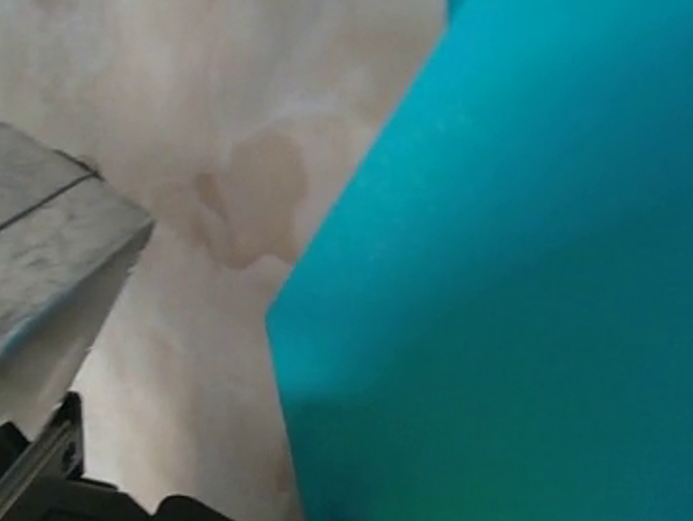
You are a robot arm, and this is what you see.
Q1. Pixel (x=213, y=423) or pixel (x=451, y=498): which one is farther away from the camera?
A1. pixel (x=213, y=423)

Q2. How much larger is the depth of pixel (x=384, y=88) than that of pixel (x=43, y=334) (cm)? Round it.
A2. 4 cm

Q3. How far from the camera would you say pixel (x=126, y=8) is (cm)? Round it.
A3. 18 cm

